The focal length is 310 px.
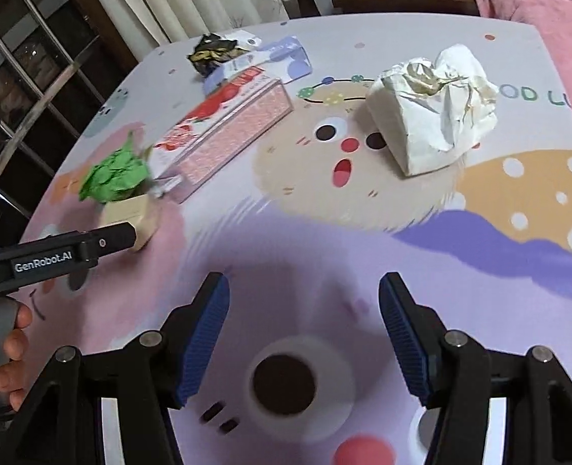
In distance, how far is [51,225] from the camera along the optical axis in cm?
34.0

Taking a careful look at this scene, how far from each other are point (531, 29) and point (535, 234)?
287 millimetres

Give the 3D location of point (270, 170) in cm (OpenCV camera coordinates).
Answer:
(-1.3, -4.9, 24.5)

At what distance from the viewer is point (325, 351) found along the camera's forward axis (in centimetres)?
16.9

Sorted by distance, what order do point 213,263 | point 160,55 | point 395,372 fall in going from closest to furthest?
point 395,372, point 213,263, point 160,55

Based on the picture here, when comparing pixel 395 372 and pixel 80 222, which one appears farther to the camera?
pixel 80 222

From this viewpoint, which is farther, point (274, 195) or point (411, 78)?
point (274, 195)

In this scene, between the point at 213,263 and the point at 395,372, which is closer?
the point at 395,372

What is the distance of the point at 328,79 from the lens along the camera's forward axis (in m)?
0.277

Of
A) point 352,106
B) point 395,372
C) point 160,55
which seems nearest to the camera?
point 395,372

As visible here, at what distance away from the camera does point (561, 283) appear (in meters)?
0.129

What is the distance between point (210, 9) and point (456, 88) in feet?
2.171

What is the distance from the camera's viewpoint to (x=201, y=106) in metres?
0.256

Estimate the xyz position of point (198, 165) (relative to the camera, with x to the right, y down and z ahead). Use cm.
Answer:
(-7.4, -5.4, 24.8)

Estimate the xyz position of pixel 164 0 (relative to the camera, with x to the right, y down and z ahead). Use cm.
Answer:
(-26.4, -46.5, 47.1)

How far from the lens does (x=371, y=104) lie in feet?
0.674

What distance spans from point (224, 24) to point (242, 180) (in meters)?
0.601

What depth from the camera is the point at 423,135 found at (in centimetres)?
16.9

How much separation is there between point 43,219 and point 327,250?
420mm

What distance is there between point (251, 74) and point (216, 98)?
3.9 centimetres

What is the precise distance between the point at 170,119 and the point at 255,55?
13.5cm

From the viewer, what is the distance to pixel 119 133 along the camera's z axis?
0.376 m

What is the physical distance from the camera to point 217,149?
0.817 feet
